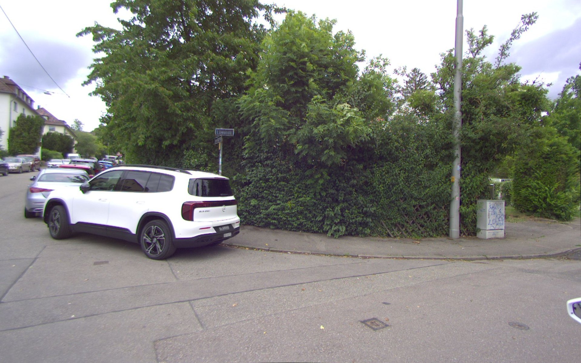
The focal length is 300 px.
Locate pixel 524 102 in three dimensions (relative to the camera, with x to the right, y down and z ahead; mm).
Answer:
(6385, -2146, 8211)

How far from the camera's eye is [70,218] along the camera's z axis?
20.6 ft

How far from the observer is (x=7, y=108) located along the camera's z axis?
142 feet

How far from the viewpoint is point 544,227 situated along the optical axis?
10348mm

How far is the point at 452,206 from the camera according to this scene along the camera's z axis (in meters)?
8.61

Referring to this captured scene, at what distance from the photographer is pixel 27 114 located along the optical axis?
43.0m

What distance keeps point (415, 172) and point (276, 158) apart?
3986 mm

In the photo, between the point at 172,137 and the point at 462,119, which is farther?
the point at 172,137

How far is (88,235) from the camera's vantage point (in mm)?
6481

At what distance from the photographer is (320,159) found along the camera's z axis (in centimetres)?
860

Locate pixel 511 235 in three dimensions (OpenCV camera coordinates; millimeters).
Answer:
(6499, 1480, 8839)

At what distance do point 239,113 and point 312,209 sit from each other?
3.76 meters

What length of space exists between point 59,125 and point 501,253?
9951cm

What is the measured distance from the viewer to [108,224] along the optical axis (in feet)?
19.4

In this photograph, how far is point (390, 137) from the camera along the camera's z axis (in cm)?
843

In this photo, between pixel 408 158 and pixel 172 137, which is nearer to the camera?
pixel 408 158

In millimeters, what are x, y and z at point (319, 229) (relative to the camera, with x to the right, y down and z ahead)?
(758, 1244, 8424)

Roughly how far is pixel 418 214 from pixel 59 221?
8.86m

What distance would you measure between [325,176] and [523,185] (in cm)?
1038

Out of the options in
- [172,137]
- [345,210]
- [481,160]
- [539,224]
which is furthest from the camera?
[539,224]

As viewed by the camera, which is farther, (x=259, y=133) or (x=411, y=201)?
(x=259, y=133)

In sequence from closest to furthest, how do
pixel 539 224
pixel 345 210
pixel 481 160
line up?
1. pixel 345 210
2. pixel 481 160
3. pixel 539 224

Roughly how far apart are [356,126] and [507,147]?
17.6 feet
